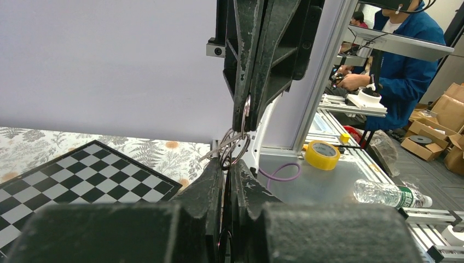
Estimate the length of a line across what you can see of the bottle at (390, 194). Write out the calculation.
Real span ≈ 22.1 cm
Opposite edges: (354, 189), (431, 200)
Span in pixels = √((431 − 354)² + (200 − 189)²) = 78 px
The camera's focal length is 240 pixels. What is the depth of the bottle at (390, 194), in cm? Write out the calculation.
Depth = focal length × real span ÷ span in pixels = 240 × 22.1 ÷ 78 = 68.0 cm
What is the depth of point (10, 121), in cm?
72.0
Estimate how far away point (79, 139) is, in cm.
70.8
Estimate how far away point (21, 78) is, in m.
0.657
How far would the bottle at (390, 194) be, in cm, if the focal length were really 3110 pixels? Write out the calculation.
Depth = focal length × real span ÷ span in pixels = 3110 × 22.1 ÷ 78 = 881.2 cm
